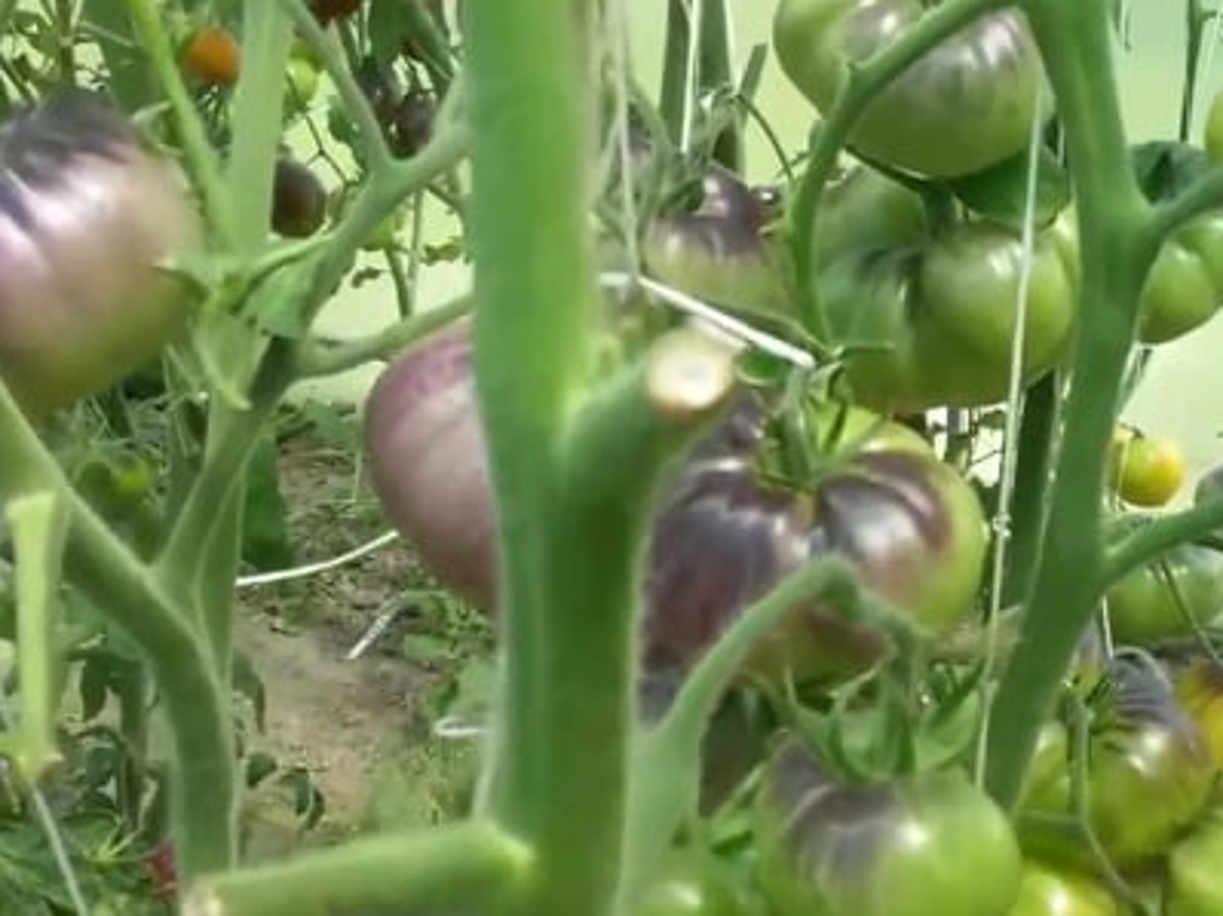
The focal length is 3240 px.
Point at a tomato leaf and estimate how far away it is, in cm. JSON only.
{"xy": [1013, 191], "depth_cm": 92.7}
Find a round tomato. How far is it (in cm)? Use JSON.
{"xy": [804, 522], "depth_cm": 81.2}
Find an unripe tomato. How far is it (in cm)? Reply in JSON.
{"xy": [933, 90], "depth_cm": 87.3}
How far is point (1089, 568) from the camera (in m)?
0.851
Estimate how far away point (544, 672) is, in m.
0.636
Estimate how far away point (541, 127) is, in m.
0.607
